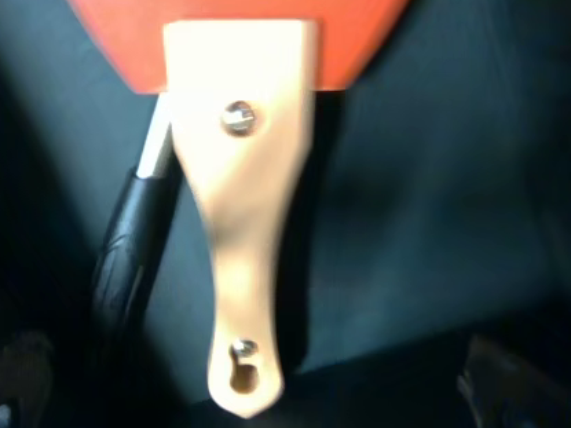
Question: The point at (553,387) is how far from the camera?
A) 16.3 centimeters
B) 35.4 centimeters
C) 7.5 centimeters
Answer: C

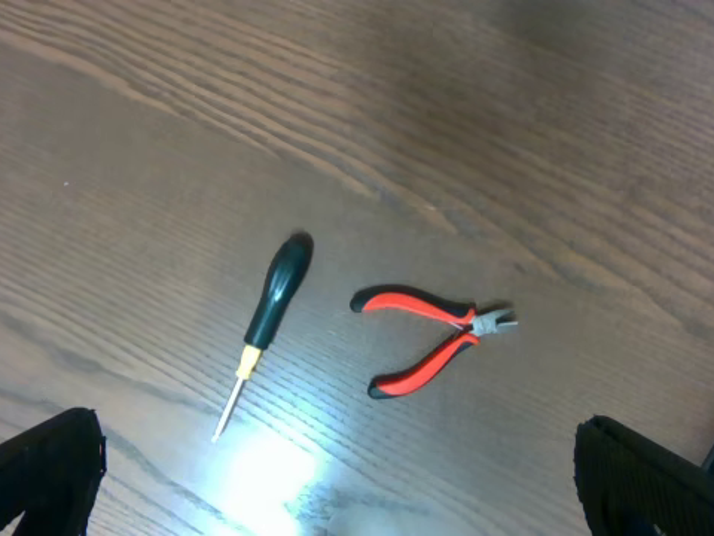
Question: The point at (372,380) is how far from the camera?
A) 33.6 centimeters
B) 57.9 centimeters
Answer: A

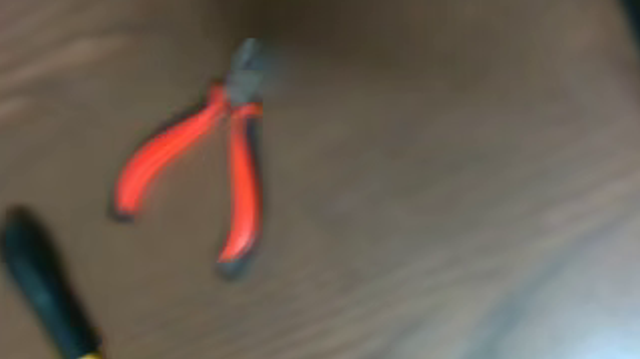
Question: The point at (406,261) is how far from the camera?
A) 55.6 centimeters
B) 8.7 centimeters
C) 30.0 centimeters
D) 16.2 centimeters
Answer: C

